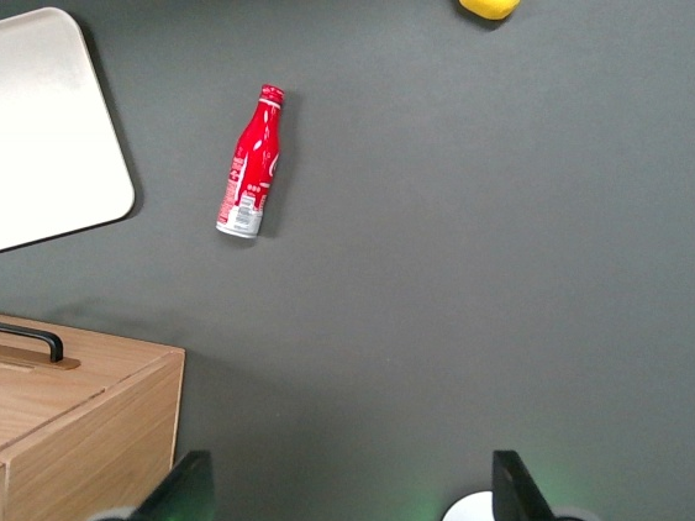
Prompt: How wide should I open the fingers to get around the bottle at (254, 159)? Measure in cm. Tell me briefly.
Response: The bottle at (254, 159) measures 5.2 centimeters across.

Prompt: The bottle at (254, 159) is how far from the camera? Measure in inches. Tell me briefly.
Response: The camera is separated from the bottle at (254, 159) by 23.0 inches.

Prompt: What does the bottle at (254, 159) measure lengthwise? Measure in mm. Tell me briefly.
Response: The maximum extent of the bottle at (254, 159) is roughly 188 millimeters.

